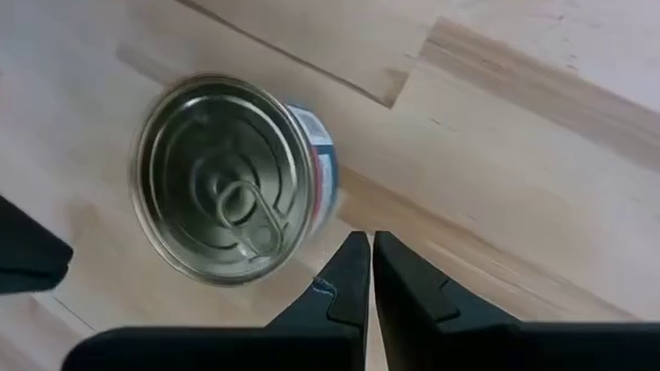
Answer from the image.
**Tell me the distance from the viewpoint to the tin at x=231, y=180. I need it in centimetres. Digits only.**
13.9

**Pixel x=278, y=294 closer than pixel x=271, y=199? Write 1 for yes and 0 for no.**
0

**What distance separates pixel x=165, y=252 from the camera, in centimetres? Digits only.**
14.5

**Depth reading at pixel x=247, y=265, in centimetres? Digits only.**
14.2

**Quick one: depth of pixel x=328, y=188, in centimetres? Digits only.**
15.6

